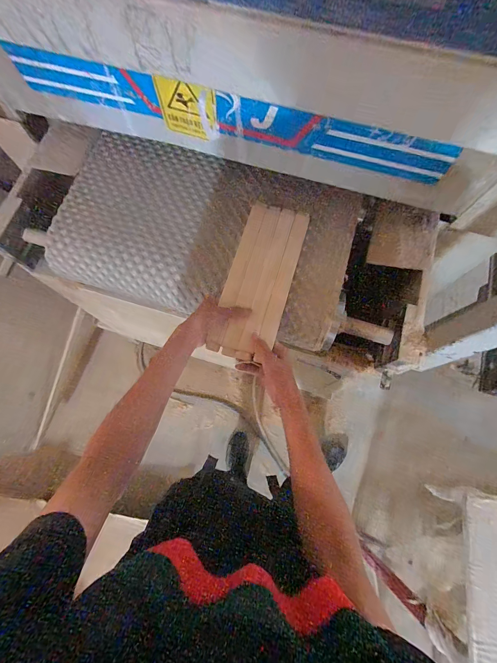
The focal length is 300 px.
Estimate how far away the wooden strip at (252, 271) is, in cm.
58.9
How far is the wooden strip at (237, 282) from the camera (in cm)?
59.0
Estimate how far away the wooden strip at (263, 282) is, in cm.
58.9
